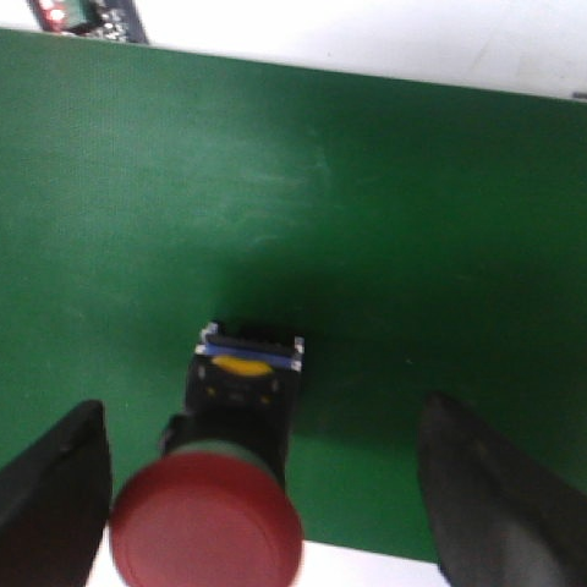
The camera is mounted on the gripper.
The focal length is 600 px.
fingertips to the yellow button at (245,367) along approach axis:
3.3 centimeters
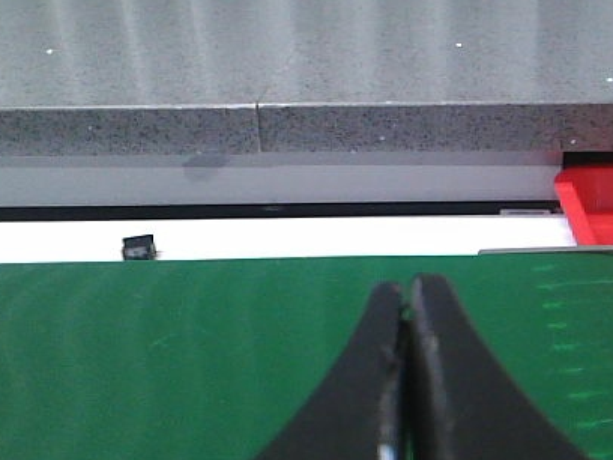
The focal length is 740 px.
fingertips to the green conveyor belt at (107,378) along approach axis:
14.9 centimeters
